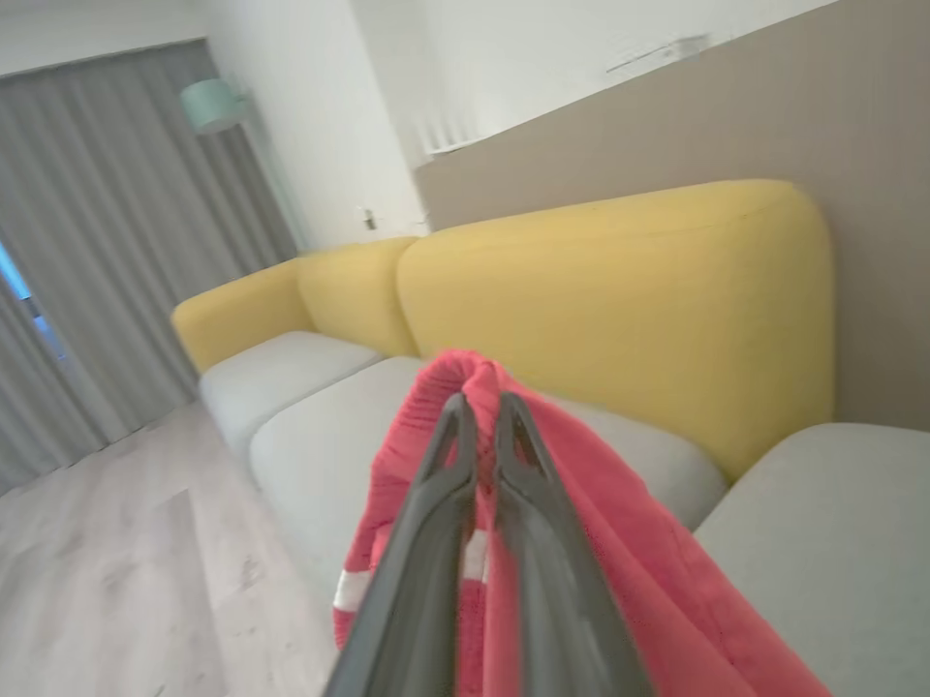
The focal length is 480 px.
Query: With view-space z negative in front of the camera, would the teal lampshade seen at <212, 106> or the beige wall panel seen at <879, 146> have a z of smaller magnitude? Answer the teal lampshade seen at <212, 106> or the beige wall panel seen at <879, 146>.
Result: The beige wall panel
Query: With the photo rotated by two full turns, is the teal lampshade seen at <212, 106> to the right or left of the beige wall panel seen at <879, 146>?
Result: Left
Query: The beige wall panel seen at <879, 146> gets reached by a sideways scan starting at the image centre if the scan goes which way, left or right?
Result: Right
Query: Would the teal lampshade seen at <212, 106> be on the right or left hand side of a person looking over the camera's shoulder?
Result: Left
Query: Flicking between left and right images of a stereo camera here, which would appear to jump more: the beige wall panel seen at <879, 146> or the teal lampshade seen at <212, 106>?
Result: The beige wall panel
